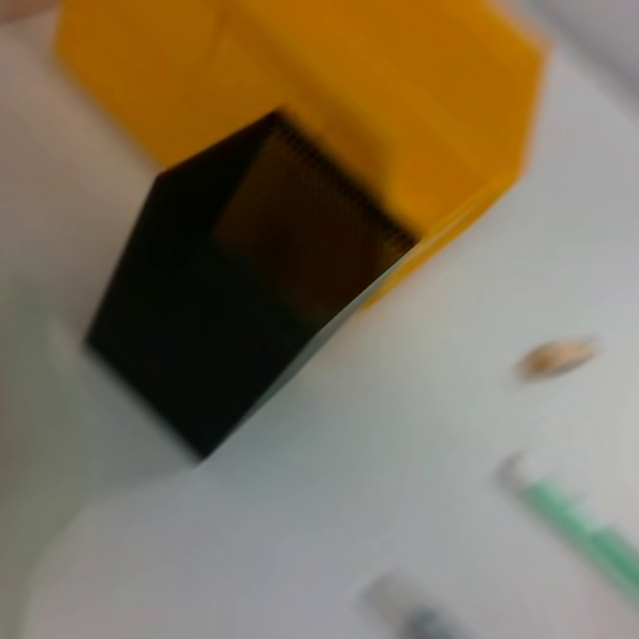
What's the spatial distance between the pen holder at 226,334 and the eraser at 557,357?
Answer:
About 215 millimetres
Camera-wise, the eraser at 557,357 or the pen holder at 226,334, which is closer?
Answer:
The pen holder
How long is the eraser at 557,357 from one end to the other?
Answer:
About 40 millimetres
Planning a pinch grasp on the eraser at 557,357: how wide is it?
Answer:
About 18 millimetres
